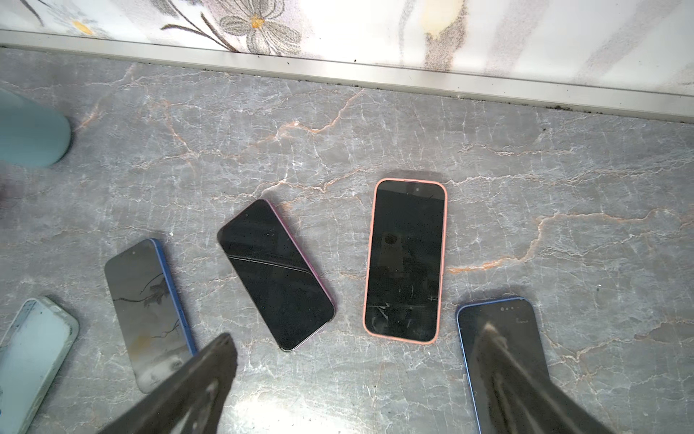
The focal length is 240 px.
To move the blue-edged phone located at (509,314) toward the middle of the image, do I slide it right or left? left
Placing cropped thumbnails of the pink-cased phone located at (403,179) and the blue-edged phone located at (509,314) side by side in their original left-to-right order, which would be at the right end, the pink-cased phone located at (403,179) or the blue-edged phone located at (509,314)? the blue-edged phone
